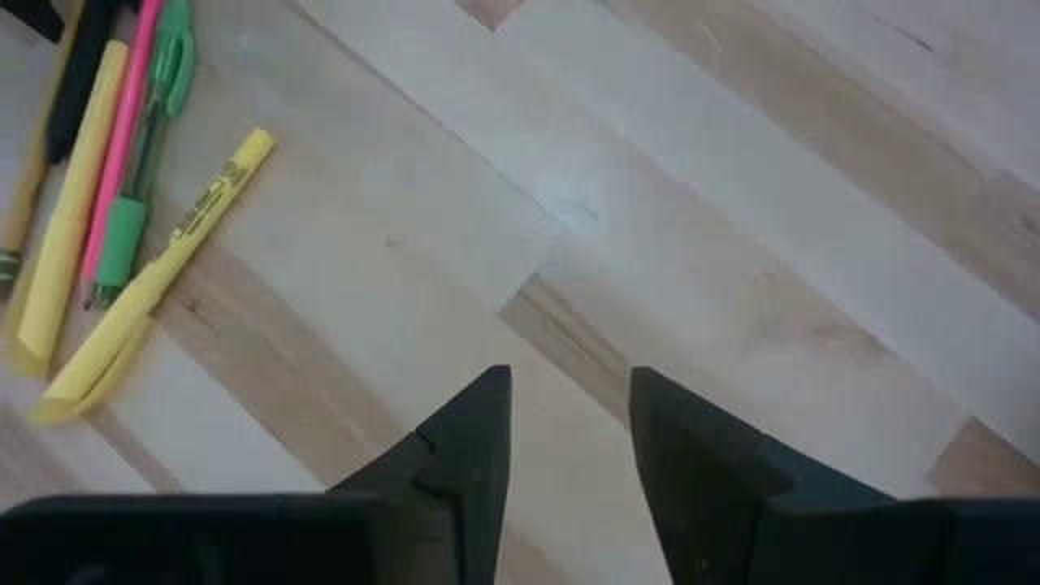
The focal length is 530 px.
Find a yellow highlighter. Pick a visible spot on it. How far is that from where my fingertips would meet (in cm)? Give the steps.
Where the fingertips would meet: at (572, 385), depth ≈ 10.9 cm
Yellow highlighter: at (85, 384), depth ≈ 19.5 cm
Forward = object depth - fingertip depth = 19.5 - 10.9 = 8.6 cm
Right of the fingertips ≈ -17.3 cm
Down from the fingertips ≈ 1.5 cm
Total distance = sqrt(forward^2 + right^2 + down^2) = sqrt(8.6^2 + (-17.3)^2 + 1.5^2) = 19.4 cm
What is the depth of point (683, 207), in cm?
20.9
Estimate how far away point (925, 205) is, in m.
0.21
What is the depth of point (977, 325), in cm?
19.9
